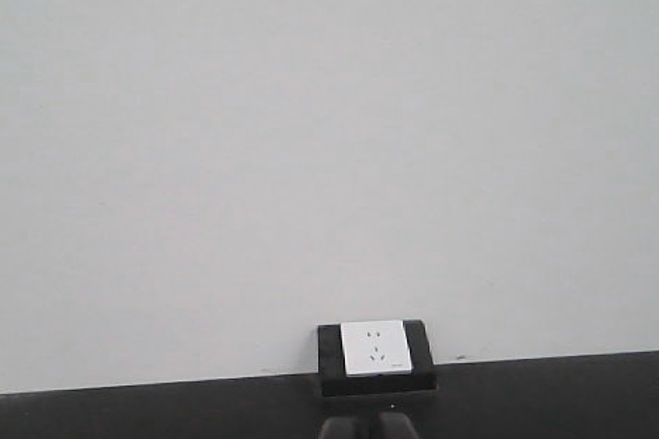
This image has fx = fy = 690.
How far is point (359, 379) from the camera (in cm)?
88.8
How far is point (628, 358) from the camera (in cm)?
100.0
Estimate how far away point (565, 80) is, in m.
0.911
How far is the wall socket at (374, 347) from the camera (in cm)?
93.0
